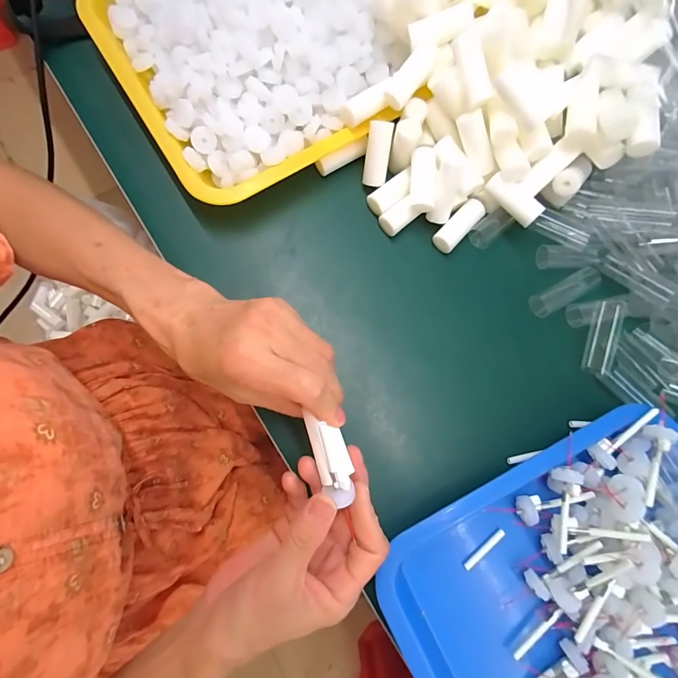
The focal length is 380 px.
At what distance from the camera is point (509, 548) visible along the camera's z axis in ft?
0.962

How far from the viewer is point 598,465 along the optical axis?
11.82 inches

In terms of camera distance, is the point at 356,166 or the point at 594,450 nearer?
the point at 594,450

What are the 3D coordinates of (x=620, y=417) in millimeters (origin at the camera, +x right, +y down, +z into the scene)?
(216, 60, 292)

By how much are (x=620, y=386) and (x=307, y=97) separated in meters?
0.356

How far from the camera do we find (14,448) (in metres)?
0.208

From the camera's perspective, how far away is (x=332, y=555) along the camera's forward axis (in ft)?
0.811

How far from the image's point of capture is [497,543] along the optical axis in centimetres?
29.5

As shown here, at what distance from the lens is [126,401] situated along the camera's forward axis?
375mm

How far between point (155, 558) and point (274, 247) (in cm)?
31.6

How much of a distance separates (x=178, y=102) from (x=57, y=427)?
26.9 centimetres

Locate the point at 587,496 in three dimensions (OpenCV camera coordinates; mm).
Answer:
(192, 121, 293)

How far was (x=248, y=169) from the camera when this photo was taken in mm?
320

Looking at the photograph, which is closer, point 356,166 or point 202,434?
point 356,166

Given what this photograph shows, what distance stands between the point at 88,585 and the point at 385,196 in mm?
353

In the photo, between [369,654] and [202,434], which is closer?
[202,434]

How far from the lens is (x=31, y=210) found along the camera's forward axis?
272 mm

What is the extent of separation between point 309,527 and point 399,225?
24.7cm

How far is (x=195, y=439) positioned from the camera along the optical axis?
1.430 feet

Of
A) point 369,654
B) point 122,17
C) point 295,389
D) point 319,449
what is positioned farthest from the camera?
point 369,654

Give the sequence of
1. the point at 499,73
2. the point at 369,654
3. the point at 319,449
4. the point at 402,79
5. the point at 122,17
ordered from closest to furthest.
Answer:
the point at 319,449, the point at 499,73, the point at 402,79, the point at 122,17, the point at 369,654

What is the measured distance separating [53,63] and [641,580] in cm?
65.6

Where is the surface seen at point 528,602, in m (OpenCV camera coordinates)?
(0.144, 0.201, 0.290)
